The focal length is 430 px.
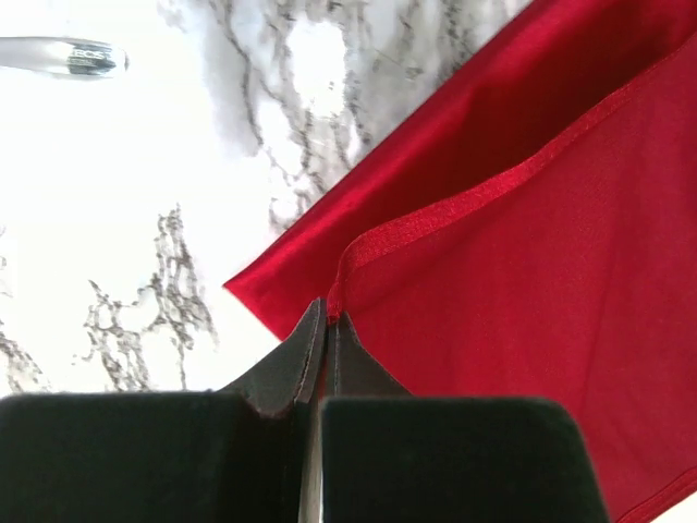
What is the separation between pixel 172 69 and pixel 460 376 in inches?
7.36

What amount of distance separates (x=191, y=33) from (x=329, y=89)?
2.42 inches

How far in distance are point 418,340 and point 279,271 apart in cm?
7.1

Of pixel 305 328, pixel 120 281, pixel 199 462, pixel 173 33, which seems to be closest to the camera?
pixel 199 462

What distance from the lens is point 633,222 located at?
0.186 m

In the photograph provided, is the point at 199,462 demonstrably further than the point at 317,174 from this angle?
No

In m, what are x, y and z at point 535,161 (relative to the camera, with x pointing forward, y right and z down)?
(0.181, 0.078, -0.045)

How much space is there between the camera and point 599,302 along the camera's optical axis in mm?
195

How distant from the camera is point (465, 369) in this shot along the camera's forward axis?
0.660 feet

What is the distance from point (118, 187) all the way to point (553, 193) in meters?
0.192

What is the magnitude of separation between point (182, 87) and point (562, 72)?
158 mm

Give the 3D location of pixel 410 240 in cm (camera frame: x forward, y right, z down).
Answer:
(18.2, 2.5, -1.1)

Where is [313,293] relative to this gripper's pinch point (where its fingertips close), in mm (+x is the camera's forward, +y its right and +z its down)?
(43, -11, -7)

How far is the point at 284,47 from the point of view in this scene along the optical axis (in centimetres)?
17.6

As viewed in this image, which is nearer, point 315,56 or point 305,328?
point 305,328

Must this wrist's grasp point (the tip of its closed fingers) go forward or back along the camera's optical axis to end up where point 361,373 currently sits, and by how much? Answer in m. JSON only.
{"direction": "back", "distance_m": 0.061}

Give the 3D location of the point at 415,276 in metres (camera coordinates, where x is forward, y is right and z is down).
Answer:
(0.190, 0.028, 0.004)

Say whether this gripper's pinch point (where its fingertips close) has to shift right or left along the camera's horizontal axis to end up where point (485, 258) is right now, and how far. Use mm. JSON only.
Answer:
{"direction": "right", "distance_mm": 66}

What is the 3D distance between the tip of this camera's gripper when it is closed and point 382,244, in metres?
0.047

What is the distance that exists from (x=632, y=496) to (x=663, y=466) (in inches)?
0.87

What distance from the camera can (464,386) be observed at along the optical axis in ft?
0.667

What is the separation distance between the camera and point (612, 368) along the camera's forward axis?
0.204 m

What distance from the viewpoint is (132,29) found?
175mm

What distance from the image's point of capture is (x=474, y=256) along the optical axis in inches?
7.49

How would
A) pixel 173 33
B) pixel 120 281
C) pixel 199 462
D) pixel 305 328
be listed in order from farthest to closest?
pixel 120 281 → pixel 173 33 → pixel 305 328 → pixel 199 462

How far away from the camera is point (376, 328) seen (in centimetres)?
19.4

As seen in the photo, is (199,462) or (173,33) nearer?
(199,462)
